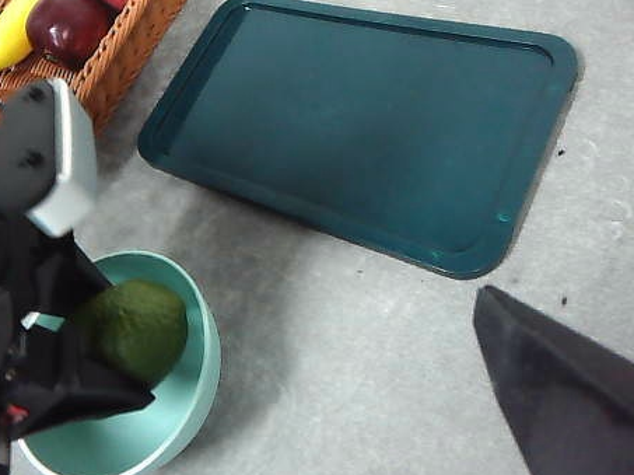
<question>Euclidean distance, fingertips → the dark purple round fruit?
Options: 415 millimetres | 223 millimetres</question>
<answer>415 millimetres</answer>
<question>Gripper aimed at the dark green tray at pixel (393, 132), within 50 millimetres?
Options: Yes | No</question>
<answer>No</answer>
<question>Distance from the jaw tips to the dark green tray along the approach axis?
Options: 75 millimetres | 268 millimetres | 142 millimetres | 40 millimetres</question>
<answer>268 millimetres</answer>
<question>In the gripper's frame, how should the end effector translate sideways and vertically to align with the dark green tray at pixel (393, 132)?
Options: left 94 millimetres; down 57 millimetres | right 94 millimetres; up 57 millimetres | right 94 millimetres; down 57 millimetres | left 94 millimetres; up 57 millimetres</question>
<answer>right 94 millimetres; down 57 millimetres</answer>
